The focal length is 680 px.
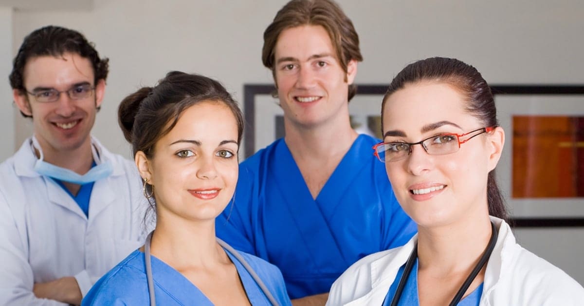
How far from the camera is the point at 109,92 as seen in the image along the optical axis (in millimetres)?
3811

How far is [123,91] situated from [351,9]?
53.9 inches

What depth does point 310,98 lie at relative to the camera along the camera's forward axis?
237 centimetres

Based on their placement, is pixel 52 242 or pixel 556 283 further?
pixel 52 242

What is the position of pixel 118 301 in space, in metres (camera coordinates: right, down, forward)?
(-0.41, 0.36, 1.64)

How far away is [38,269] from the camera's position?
260 cm

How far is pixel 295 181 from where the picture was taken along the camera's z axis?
2.45 metres

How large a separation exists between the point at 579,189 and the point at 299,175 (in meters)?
2.34

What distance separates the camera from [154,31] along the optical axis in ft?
12.6

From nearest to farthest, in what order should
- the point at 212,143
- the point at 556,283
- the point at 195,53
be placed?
the point at 556,283 < the point at 212,143 < the point at 195,53

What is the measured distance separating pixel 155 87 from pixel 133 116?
15 centimetres

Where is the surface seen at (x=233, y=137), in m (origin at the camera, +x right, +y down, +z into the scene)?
(-0.16, -0.04, 1.87)

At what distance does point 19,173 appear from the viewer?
2.65 meters

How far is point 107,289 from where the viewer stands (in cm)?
167

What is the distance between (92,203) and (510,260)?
1.77m

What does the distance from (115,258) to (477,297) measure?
63.7 inches

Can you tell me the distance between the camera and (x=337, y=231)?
2.37 metres

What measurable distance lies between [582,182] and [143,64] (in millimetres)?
2650

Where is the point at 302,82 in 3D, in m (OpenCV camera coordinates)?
(0.04, -0.24, 2.35)

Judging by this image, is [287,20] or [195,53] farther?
[195,53]

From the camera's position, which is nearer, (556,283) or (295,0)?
(556,283)

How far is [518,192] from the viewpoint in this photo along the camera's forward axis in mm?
4043

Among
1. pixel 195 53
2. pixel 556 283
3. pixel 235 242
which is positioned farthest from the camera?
pixel 195 53
